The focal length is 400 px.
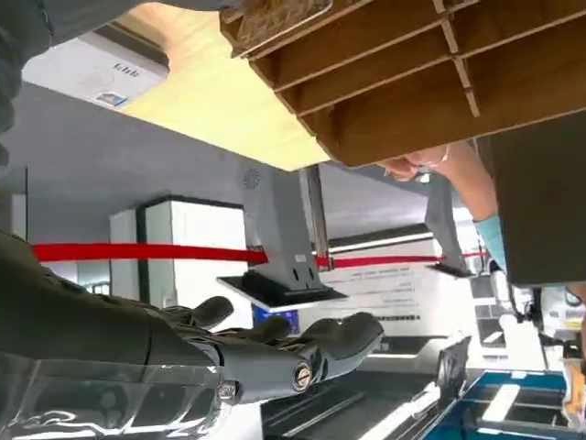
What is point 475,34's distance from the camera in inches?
8.42

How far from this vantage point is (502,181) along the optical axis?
323mm

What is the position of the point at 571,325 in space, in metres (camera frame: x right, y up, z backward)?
(1.264, -0.482, -1.833)

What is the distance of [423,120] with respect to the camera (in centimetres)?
27.4

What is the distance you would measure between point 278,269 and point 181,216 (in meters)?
2.371

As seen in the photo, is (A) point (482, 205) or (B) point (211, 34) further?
(A) point (482, 205)

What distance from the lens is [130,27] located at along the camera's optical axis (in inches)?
12.79

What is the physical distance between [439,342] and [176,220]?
5.564 metres

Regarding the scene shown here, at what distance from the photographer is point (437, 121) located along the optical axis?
269 mm

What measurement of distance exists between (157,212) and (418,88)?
3708 mm

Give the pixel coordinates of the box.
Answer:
[436,74]

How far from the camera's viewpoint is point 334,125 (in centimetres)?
30.8

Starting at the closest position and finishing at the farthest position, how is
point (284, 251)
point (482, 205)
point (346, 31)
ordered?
point (346, 31), point (482, 205), point (284, 251)

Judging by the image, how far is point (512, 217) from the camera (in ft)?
1.006

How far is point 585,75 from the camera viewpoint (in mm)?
232

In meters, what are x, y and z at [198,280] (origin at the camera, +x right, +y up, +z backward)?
(-0.879, -0.564, -3.624)

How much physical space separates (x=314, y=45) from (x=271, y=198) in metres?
1.328

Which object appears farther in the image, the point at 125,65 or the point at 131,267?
the point at 131,267
